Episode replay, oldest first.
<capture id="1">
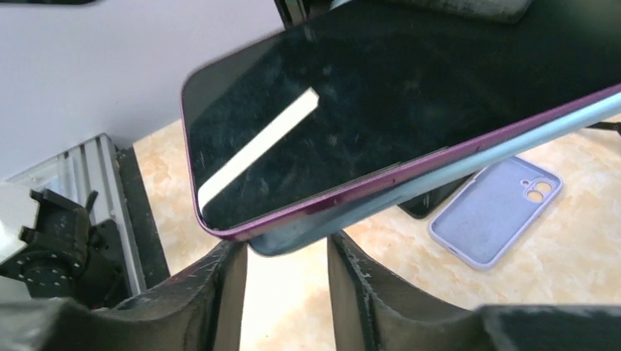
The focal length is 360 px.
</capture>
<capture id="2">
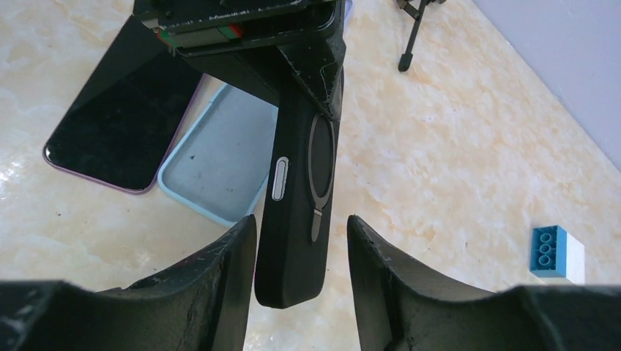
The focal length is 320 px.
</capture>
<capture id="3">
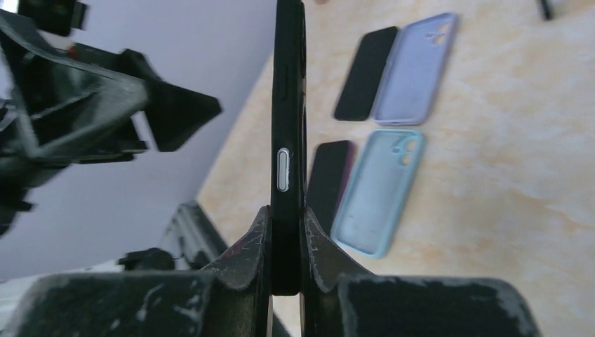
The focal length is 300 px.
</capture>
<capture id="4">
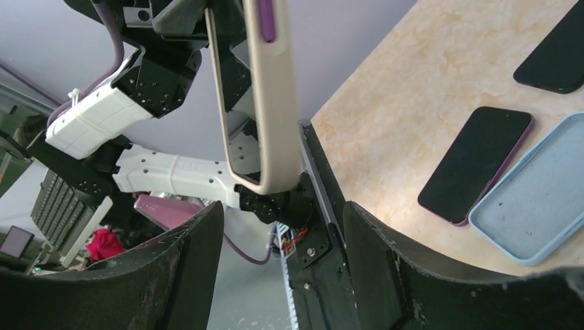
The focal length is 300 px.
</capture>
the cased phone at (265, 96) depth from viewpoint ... 8.1 centimetres
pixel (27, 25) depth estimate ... 56.1 centimetres
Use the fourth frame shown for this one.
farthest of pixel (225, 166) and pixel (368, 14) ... pixel (368, 14)
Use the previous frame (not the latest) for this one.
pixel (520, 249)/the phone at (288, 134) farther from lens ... pixel (520, 249)
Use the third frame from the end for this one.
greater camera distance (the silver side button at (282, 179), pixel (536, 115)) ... pixel (536, 115)
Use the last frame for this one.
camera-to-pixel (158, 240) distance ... 9.5 centimetres
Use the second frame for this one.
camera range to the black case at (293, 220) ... 13.1 centimetres
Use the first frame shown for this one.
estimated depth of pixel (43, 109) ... 55.4 centimetres
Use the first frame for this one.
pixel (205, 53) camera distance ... 62.9 centimetres
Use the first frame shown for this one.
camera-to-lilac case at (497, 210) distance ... 40.4 centimetres
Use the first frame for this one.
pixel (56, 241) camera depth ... 33.0 centimetres
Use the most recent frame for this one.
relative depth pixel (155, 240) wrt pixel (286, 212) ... -40.6 centimetres
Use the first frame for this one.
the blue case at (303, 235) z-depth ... 10.9 centimetres
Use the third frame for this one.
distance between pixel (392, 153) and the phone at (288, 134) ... 26.0 centimetres
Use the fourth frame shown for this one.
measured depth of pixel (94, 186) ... 45.0 centimetres
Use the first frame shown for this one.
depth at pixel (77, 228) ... 36.0 centimetres
